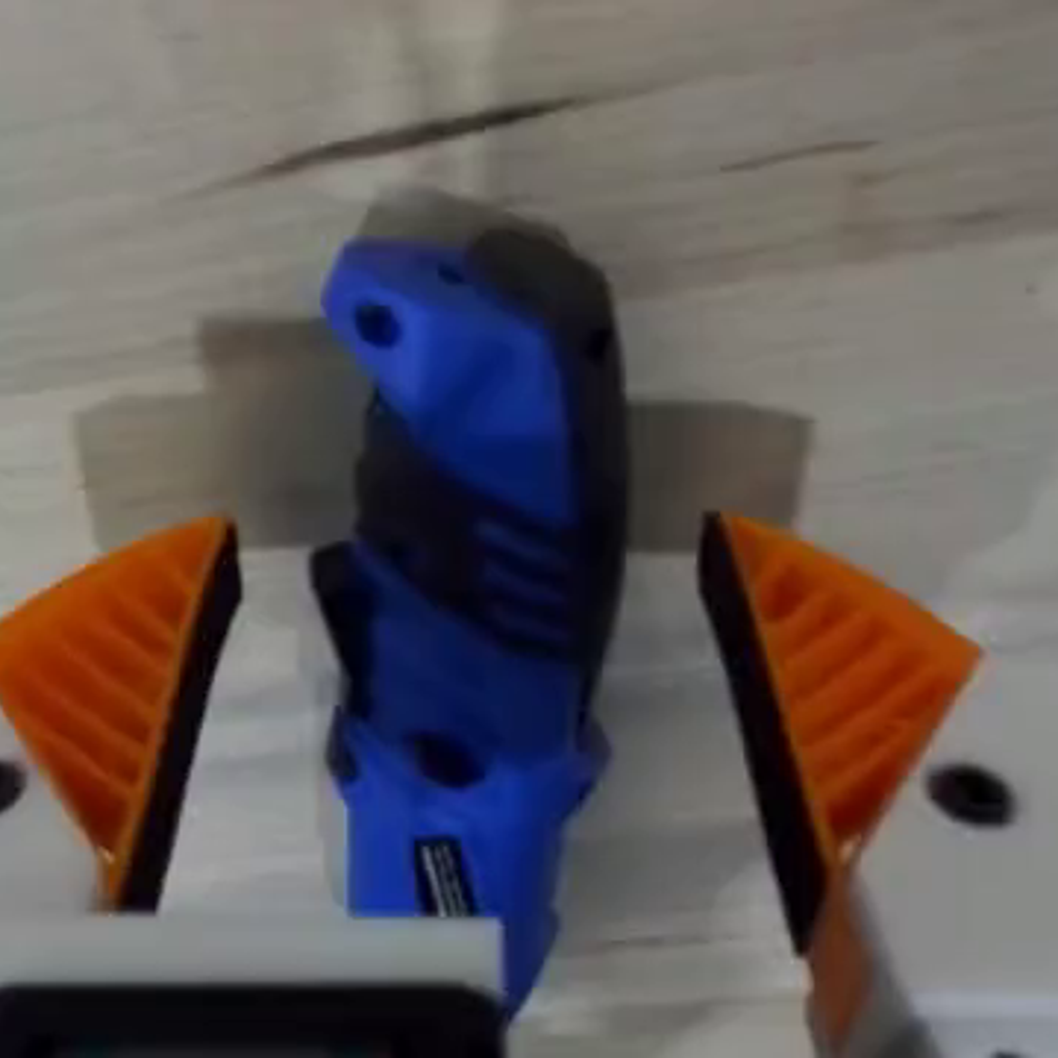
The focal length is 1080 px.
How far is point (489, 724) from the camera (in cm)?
19.4
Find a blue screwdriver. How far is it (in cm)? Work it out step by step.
Position in the image: (471, 636)
Endpoints: (322, 605), (613, 618)
Apparent size = √((613 − 322)² + (618 − 605)²) = 291 px
True size ≈ 5.2 cm
Depth = focal length × true size ÷ apparent size = 1080 × 5.2 ÷ 291 = 19.3 cm
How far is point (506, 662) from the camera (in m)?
0.187
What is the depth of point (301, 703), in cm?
24.4
